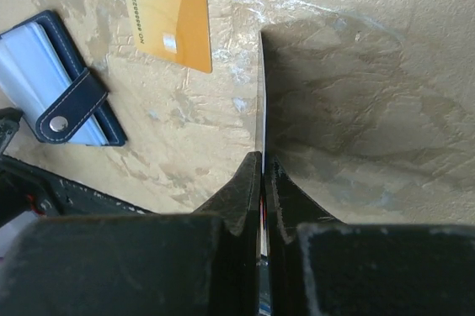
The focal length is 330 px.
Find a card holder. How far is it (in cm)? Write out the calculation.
Pixel: (44, 76)
Opposite edges: (13, 27), (89, 144)
Span in pixels = sqrt((89 - 13)^2 + (144 - 27)^2) = 140 px
Actual span ≈ 9.7 cm
Depth = focal length * actual span / span in pixels = 330 * 9.7 / 140 = 22.9 cm
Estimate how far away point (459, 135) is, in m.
0.119
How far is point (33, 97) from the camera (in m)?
0.273
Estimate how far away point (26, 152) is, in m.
0.402
